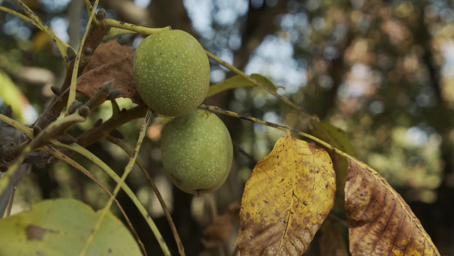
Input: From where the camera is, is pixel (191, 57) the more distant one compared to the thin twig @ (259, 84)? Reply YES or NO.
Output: NO
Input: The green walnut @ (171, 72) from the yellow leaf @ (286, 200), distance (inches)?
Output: About 3.6 inches apart.
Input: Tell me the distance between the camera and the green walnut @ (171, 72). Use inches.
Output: It's 10.4 inches away.
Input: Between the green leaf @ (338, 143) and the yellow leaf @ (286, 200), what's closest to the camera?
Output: Looks like the yellow leaf.
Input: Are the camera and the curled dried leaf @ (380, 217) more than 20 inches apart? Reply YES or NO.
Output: NO
